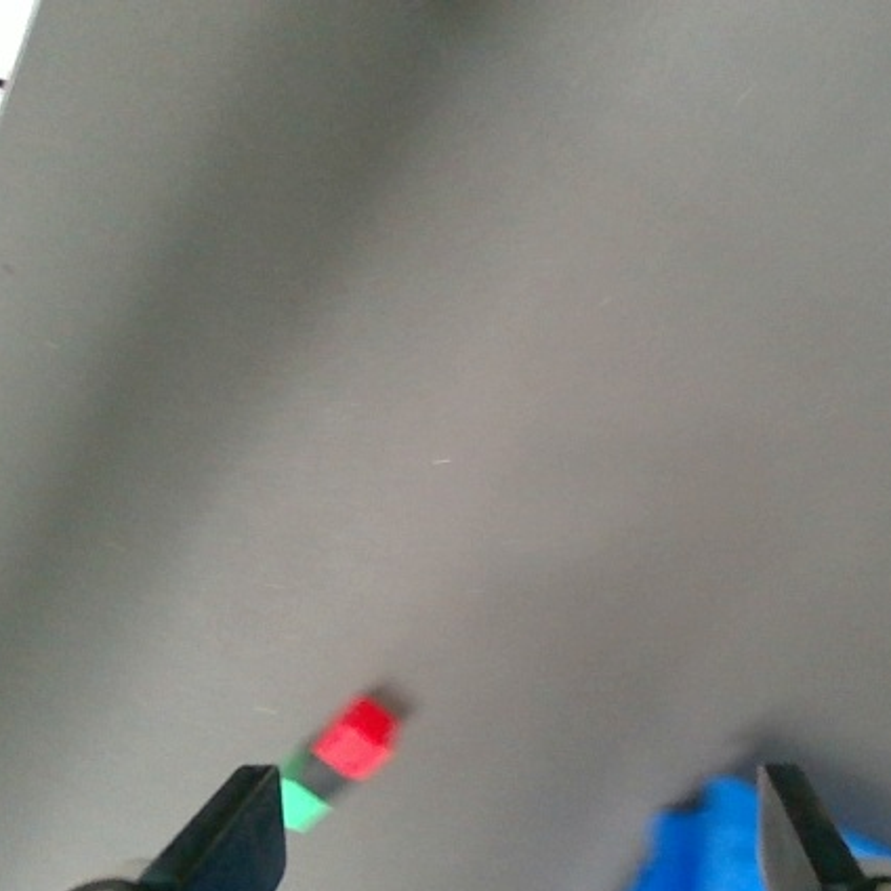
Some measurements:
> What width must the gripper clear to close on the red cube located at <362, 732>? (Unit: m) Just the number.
0.054
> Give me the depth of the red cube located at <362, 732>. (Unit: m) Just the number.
0.555
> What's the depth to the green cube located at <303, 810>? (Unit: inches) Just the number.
23.4
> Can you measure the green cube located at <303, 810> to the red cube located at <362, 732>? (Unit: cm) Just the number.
9.6
